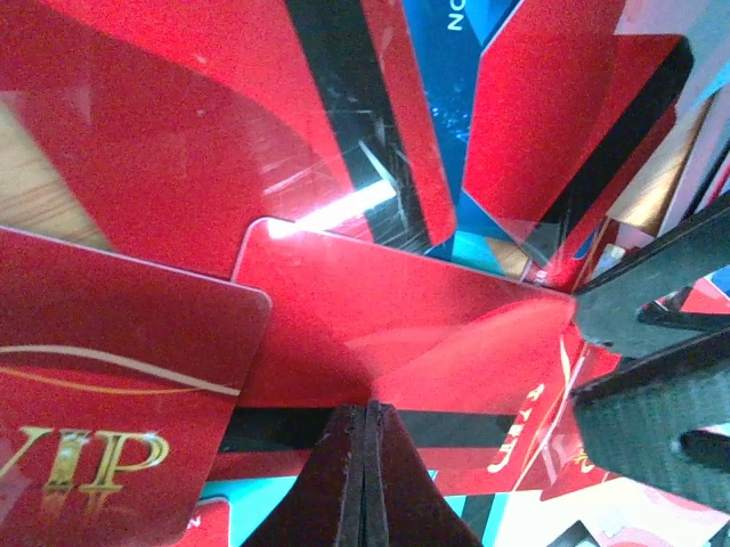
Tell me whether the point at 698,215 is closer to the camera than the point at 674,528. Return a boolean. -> true
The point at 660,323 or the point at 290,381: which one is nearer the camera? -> The point at 290,381.
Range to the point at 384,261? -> Roughly 8.4 centimeters.
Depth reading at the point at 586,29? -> About 8.5 centimeters.
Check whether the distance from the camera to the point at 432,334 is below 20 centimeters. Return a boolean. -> true
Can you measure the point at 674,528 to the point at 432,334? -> Looks like 18.3 centimeters.
